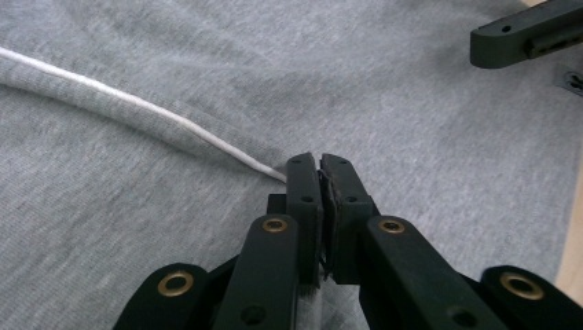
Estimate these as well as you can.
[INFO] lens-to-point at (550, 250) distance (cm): 14.3
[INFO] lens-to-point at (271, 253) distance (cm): 6.1
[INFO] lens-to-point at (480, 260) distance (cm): 13.3
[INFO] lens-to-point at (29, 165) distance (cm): 9.2
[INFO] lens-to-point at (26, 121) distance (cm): 9.7
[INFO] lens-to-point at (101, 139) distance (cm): 9.8
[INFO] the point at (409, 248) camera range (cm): 6.2
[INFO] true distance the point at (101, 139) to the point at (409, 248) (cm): 9.8
